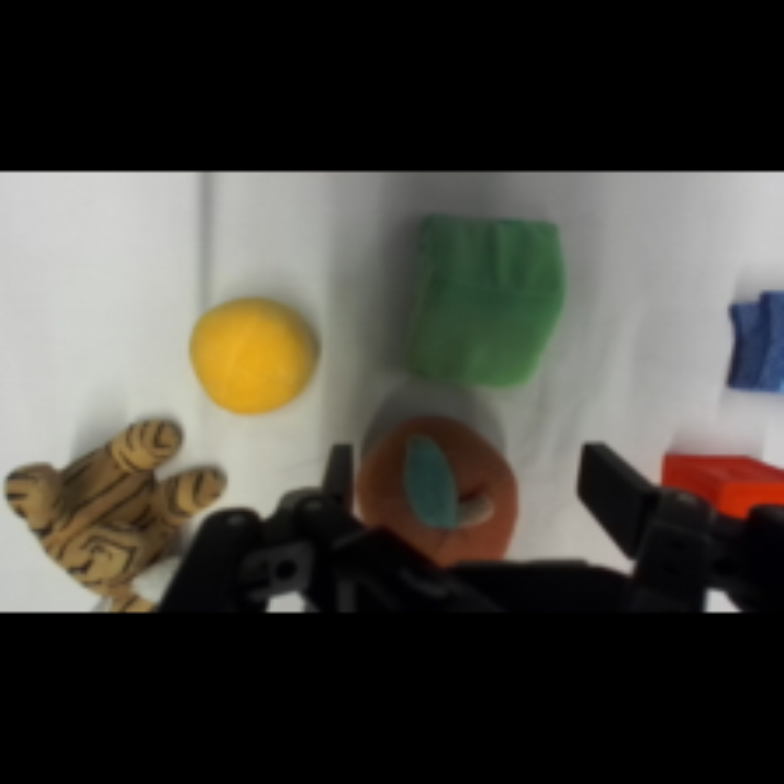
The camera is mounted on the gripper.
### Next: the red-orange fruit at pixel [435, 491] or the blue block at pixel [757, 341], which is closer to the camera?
It looks like the red-orange fruit is nearer.

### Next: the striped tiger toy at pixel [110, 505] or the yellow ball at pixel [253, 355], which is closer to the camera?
It looks like the yellow ball is nearer.

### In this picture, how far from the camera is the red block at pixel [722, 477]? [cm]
It's roughly 23.9 centimeters from the lens.

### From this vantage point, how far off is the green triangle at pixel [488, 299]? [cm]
About 22.6 centimeters.

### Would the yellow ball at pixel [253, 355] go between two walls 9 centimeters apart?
Yes.

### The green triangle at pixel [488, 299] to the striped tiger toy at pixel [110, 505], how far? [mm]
248 millimeters or so.

